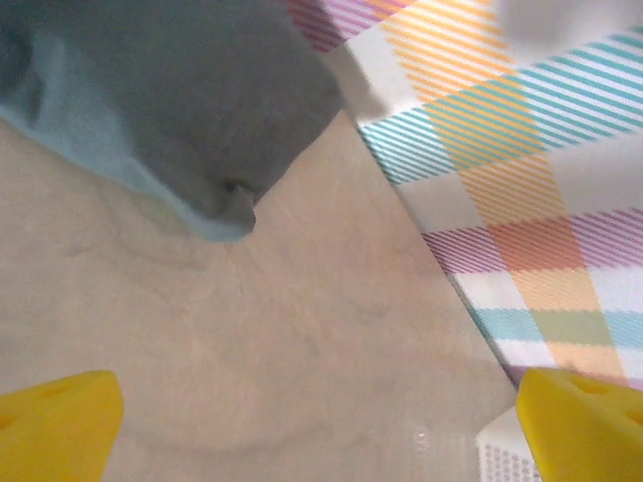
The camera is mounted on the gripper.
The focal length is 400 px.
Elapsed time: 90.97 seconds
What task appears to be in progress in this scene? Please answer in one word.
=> Manipulation
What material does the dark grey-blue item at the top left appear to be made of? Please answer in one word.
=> Fabric
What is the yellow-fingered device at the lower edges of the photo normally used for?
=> It is normally used for grasping and holding objects.
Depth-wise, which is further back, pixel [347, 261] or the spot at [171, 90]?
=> pixel [347, 261]
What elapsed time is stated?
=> 90.97 seconds
